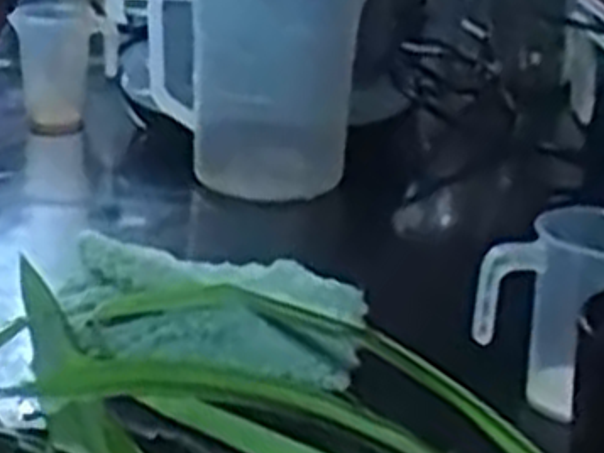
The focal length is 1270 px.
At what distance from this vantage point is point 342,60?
2.797ft

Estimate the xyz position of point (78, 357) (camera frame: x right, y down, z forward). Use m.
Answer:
(-0.101, 0.060, 0.571)

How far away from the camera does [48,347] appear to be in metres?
0.58

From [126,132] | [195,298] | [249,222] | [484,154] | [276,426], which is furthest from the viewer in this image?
[484,154]

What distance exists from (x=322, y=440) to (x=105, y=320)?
0.15m

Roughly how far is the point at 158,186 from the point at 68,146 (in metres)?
0.10

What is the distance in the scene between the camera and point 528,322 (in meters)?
0.57

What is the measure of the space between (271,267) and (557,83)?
0.51 meters

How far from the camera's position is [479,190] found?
110.8 cm

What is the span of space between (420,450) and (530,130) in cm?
61.5

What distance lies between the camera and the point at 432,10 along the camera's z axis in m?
1.34

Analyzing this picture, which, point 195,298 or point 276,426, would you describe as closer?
point 276,426

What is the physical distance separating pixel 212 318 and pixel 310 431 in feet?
0.32

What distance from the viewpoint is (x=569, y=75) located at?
1064 millimetres

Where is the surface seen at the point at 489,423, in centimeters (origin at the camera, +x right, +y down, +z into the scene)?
(6.8, 7.2, 47.2)

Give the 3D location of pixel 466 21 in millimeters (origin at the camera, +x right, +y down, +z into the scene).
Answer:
(148, -187, 1181)

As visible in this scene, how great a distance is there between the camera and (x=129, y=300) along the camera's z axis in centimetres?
59.9

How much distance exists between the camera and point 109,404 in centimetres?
54.8

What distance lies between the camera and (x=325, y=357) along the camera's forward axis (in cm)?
57.6

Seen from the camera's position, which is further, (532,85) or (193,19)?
(532,85)

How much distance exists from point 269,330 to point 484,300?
0.324 feet

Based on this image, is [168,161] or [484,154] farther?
[484,154]

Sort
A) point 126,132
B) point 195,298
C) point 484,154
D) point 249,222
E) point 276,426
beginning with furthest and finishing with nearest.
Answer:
point 484,154
point 126,132
point 249,222
point 195,298
point 276,426
